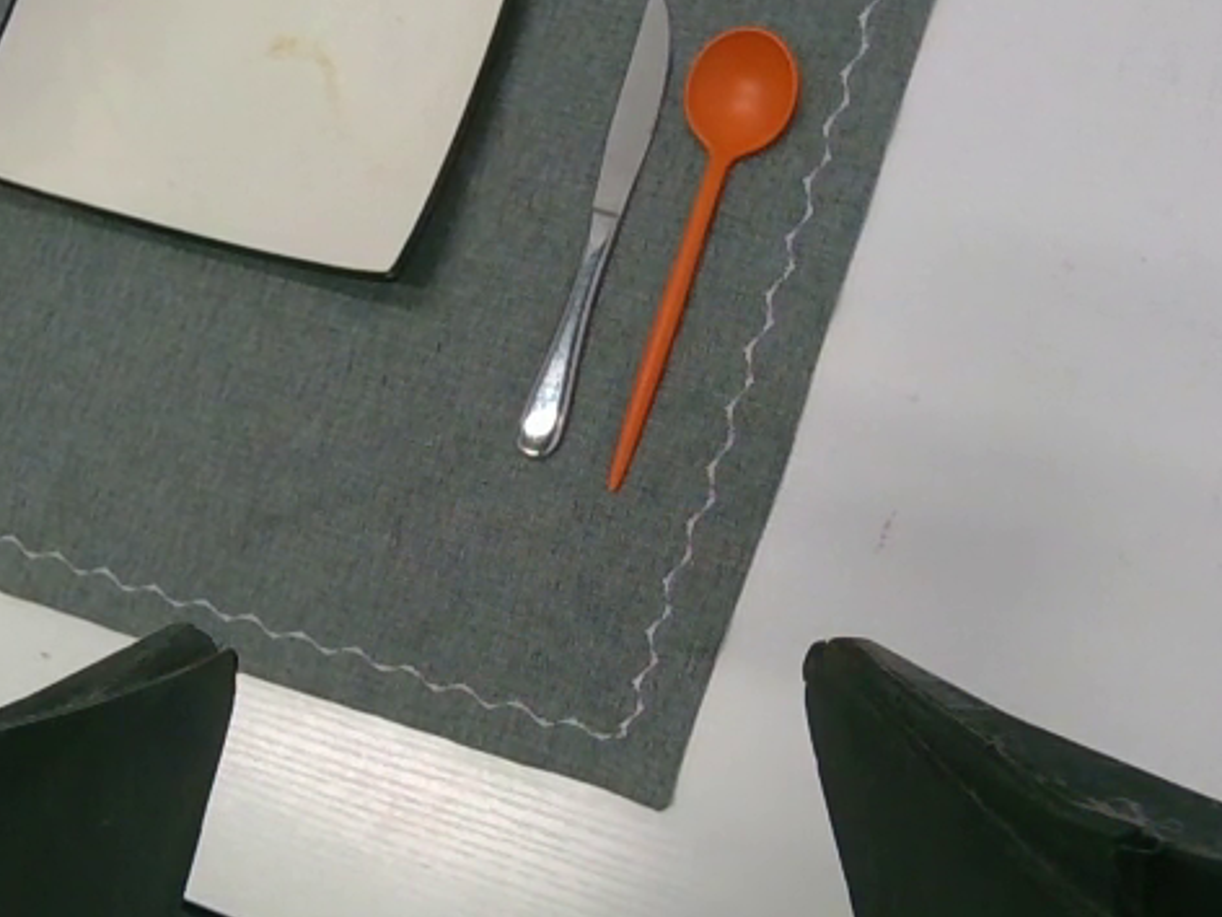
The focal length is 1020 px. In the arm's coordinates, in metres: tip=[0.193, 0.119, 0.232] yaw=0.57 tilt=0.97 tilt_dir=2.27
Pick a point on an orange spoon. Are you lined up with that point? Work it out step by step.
Orange spoon: pixel (741, 81)
Where the gripper would land if lowered straight down: (639, 628)
Gap right in the image ≈ 0.039 m
Gap up in the image ≈ 0.200 m
Image right, in the arm's axes = (cos(yaw), sin(yaw)) = (cos(0.57), sin(0.57)) = (0.842, 0.540)
Image up, in the arm's axes = (-sin(yaw), cos(yaw)) = (-0.540, 0.842)
Move = gap right · image right + gap up · image up = 0.039 · (0.842, 0.540) + 0.200 · (-0.540, 0.842) = (-0.075, 0.189) m
New position = tip + move = (0.193, 0.119) + (-0.075, 0.189) = (0.118, 0.308) m
Length of the move = √((-0.075)² + 0.189²) = 0.203 m
Lined up (within 0.02 m)? 0.203 ≥ 0.02, so no
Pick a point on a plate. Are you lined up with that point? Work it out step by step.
Plate: pixel (247, 76)
Where the gripper would land if lowered straight down: (639, 628)
Gap right in the image ≈ -0.158 m
Gap up in the image ≈ 0.222 m
Image right, in the arm's axes = (cos(yaw), sin(yaw)) = (cos(0.57), sin(0.57)) = (0.842, 0.540)
Image up, in the arm's axes = (-sin(yaw), cos(yaw)) = (-0.540, 0.842)
Move = gap right · image right + gap up · image up = -0.158 · (0.842, 0.540) + 0.222 · (-0.540, 0.842) = (-0.253, 0.102) m
New position = tip + move = (0.193, 0.119) + (-0.253, 0.102) = (-0.060, 0.221) m
Length of the move = √((-0.253)² + 0.102²) = 0.273 m
Lined up (within 0.02 m)? 0.273 ≥ 0.02, so no
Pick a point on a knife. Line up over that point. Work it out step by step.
Knife: pixel (651, 60)
Where the gripper would land if lowered straight down: (639, 628)
Gap right in the image ≈ 0.006 m
Gap up in the image ≈ 0.216 m
Image right, in the arm's axes = (cos(yaw), sin(yaw)) = (cos(0.57), sin(0.57)) = (0.842, 0.540)
Image up, in the arm's axes = (-sin(yaw), cos(yaw)) = (-0.540, 0.842)
Move = gap right · image right + gap up · image up = 0.006 · (0.842, 0.540) + 0.216 · (-0.540, 0.842) = (-0.112, 0.185) m
New position = tip + move = (0.193, 0.119) + (-0.112, 0.185) = (0.081, 0.304) m
Length of the move = √((-0.112)² + 0.185²) = 0.216 m
Already lined up (within 0.02 m)? 0.216 ≥ 0.02, so no
